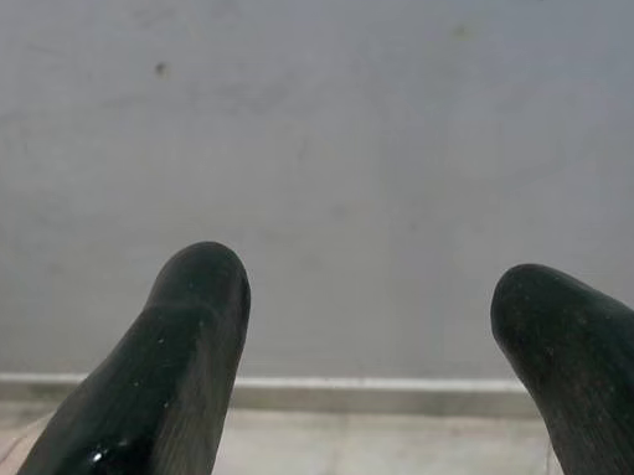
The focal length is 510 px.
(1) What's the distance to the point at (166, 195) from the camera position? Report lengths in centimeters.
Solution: Looks like 77.1 cm.
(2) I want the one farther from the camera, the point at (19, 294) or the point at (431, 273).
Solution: It would be the point at (19, 294).
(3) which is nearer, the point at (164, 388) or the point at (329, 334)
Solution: That's the point at (164, 388).
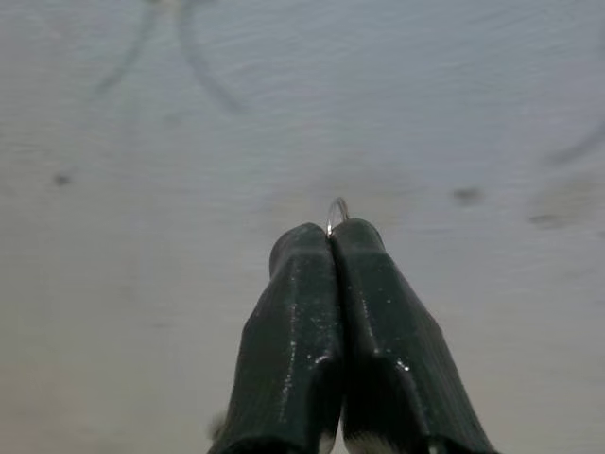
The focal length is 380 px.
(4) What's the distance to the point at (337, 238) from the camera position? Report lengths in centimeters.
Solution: Looks like 8.6 cm.
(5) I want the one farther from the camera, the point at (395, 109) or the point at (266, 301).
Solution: It would be the point at (395, 109).
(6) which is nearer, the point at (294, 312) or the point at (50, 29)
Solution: That's the point at (294, 312).
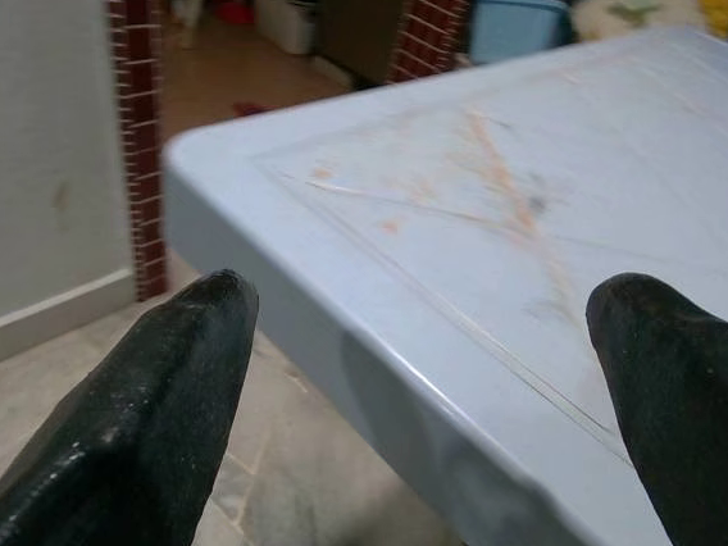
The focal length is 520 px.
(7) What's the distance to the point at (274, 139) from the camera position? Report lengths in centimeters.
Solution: Looks like 22.8 cm.
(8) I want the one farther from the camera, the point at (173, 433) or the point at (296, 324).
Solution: It would be the point at (296, 324).
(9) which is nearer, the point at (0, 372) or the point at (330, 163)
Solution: That's the point at (330, 163).
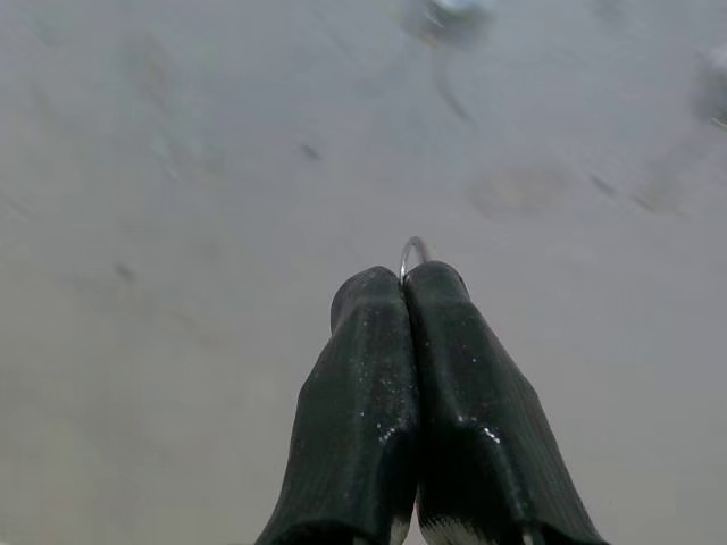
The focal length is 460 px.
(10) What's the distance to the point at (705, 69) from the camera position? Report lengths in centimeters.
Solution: Looks like 30.6 cm.
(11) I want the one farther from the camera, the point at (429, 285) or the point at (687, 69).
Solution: It would be the point at (687, 69).
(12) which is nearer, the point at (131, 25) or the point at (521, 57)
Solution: That's the point at (521, 57).
